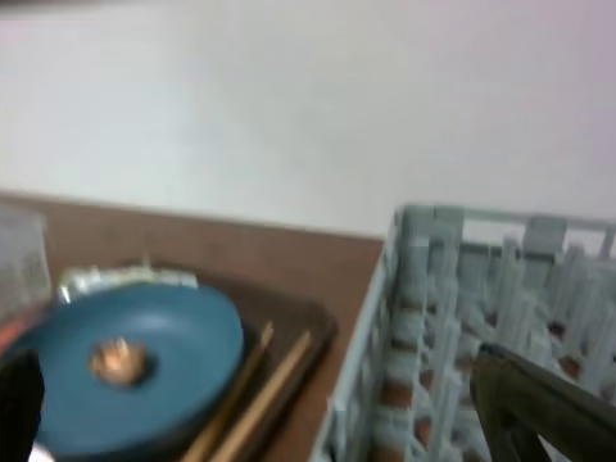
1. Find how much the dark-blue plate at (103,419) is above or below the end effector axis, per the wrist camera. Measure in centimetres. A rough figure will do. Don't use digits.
down by twenty centimetres
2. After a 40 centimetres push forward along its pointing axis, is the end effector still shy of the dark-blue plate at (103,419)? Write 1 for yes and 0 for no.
0
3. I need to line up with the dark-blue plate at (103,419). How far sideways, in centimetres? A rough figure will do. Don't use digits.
left by thirteen centimetres
